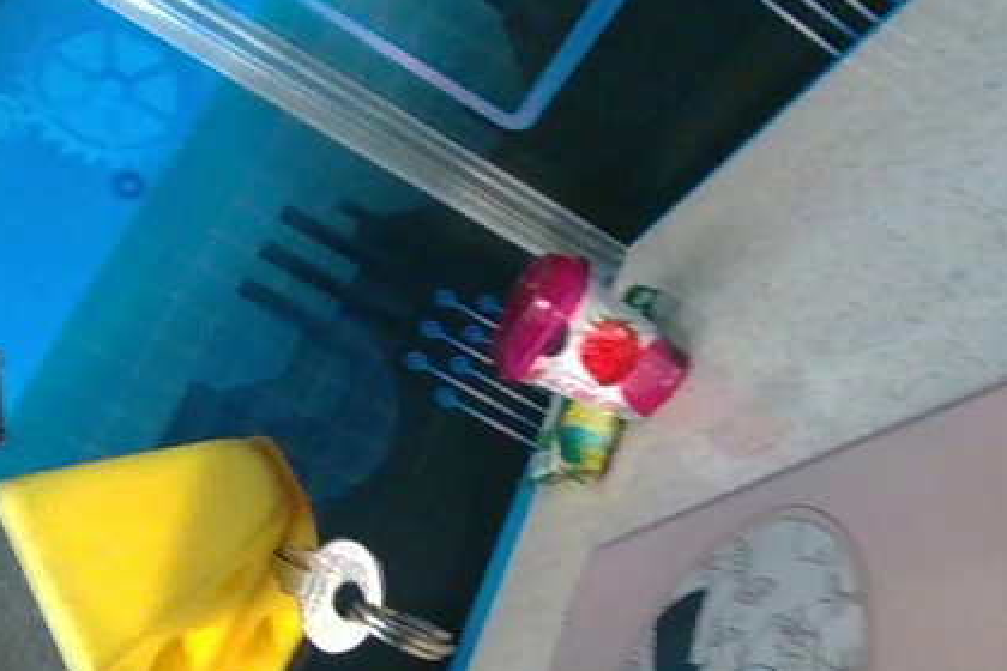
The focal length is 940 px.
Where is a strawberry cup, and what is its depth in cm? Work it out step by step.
Pixel: (571, 341)
Endpoints: (575, 399), (609, 294)
Apparent size = √((609 − 575)² + (399 − 294)²) = 110 px
Physical size ≈ 7.4 cm
Distance = focal length × physical size / apparent size = 940 × 7.4 / 110 = 63.2 cm
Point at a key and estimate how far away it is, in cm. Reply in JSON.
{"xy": [336, 581], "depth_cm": 13.3}
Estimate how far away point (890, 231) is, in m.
0.467
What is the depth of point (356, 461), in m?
0.823
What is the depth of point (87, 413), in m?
0.756
